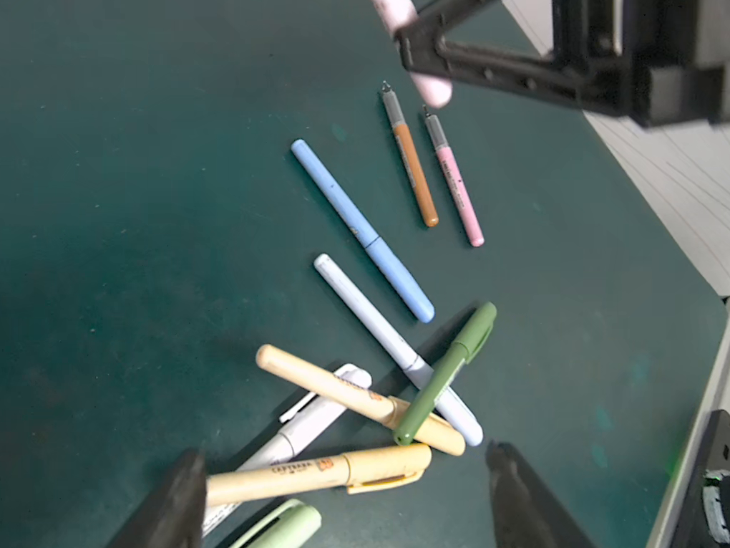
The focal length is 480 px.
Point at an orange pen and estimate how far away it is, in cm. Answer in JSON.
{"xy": [389, 99], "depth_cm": 39.3}
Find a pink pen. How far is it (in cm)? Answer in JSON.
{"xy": [433, 122], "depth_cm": 41.0}
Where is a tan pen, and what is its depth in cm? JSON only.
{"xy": [385, 409], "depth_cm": 24.7}
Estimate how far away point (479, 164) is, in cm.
43.0
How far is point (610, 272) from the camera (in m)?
0.463
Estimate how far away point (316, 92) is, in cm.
36.3
